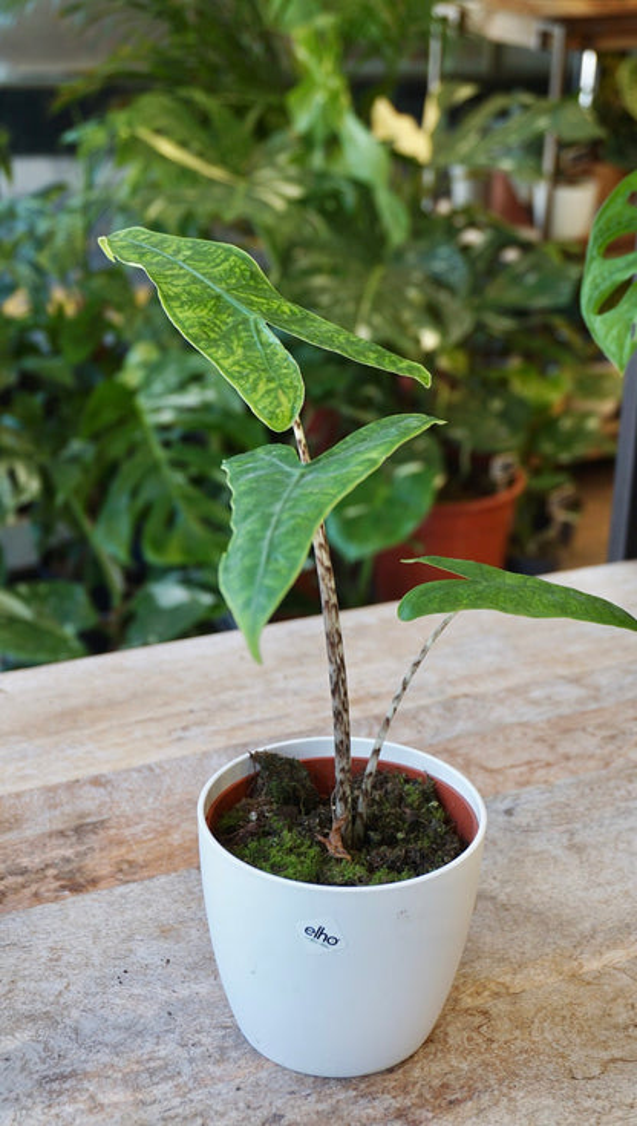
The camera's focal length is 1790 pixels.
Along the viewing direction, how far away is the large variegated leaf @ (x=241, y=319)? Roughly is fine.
84 cm.

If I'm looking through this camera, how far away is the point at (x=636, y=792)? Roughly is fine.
117 cm.

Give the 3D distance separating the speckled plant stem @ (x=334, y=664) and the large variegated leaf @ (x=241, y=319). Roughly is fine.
17 cm.

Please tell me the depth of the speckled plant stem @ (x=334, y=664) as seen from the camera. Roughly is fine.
86 cm.

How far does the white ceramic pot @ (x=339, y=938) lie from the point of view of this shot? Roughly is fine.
85 cm.

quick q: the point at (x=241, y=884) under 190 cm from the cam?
Yep.

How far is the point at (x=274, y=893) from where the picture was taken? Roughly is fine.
85 cm.

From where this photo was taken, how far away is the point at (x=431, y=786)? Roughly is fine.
95 cm.

